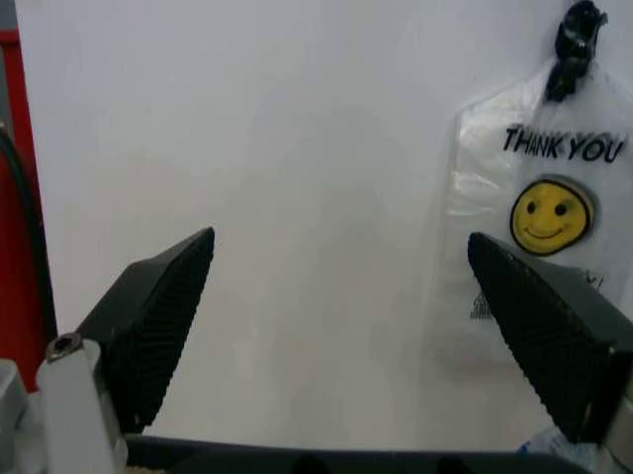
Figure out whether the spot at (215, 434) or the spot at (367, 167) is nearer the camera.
the spot at (367, 167)

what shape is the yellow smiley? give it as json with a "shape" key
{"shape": "round"}

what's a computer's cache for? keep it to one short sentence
a cache keeps often-used data close at hand so it can be reached faster.

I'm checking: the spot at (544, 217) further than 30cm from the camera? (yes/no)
yes

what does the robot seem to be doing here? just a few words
reaching for a plastic bag

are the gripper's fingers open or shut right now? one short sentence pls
the gripper's fingers are open.

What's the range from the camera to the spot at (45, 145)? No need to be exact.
49cm

